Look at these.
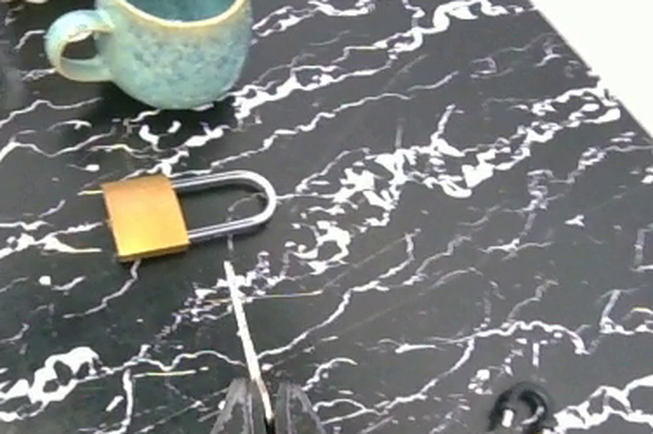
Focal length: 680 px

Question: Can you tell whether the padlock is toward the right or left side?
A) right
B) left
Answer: B)

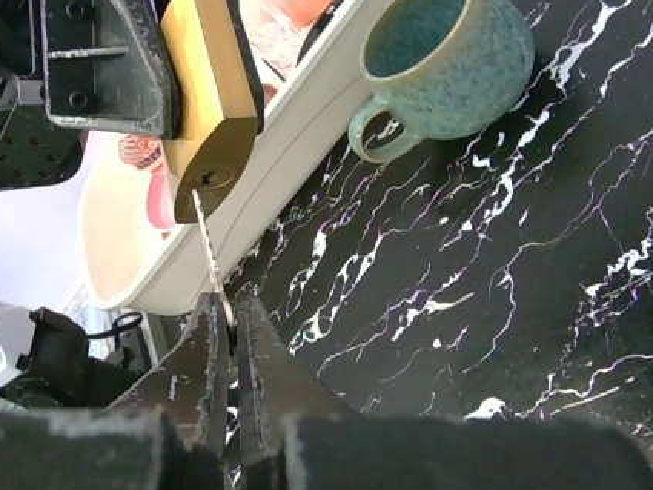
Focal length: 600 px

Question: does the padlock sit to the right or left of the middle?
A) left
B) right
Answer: A)

